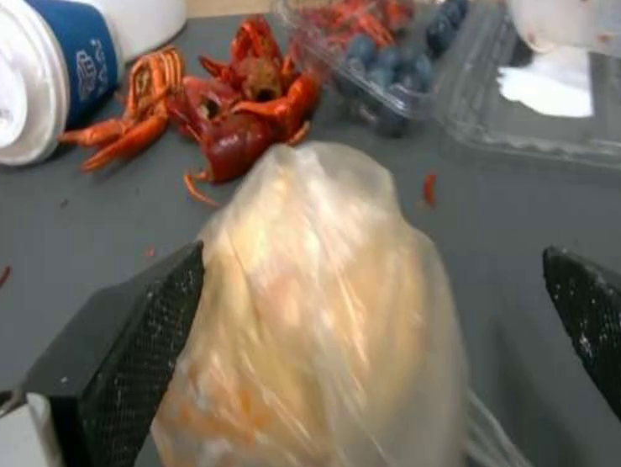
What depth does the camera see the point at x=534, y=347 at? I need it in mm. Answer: 136mm
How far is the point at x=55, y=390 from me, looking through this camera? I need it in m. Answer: 0.072m
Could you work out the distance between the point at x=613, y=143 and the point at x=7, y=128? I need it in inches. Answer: 14.7in
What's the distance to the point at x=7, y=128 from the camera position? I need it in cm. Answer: 29.0cm
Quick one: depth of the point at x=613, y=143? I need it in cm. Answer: 19.4cm
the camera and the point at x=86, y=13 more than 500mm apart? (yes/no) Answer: no
